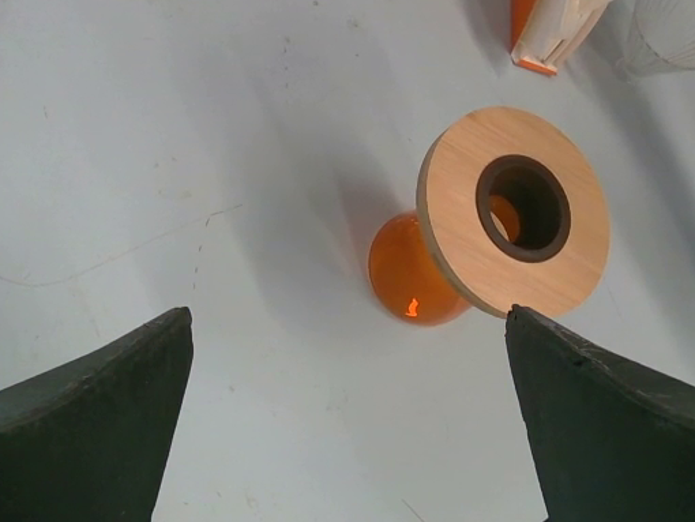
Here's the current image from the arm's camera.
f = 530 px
Of pixel (300, 70) and pixel (96, 314), the one nearer the lens is pixel (96, 314).
The z-distance from the camera to pixel (250, 378) is 36 centimeters.
The distance between the camera and pixel (12, 496) comes out to 7 centimeters.
In camera coordinates, pixel (360, 435) has a depth of 37 centimeters.
Along the camera's viewing axis, pixel (652, 82) is 56 centimeters out.
